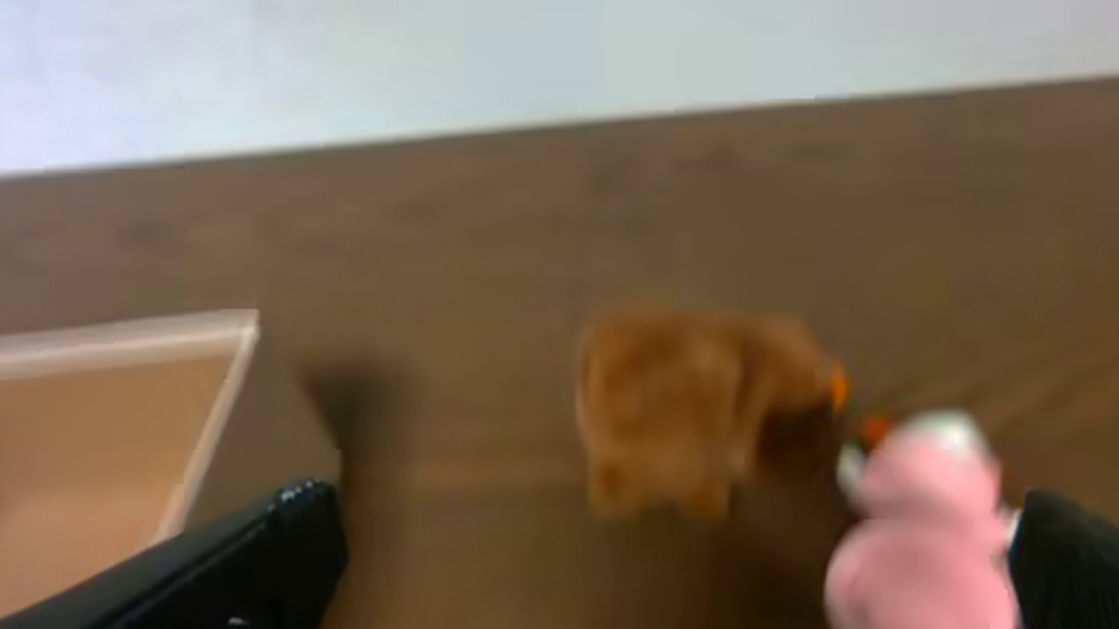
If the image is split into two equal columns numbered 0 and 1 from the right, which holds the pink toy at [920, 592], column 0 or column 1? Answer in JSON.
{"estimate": "column 0"}

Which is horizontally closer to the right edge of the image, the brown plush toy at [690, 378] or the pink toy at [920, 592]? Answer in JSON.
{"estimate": "the pink toy"}

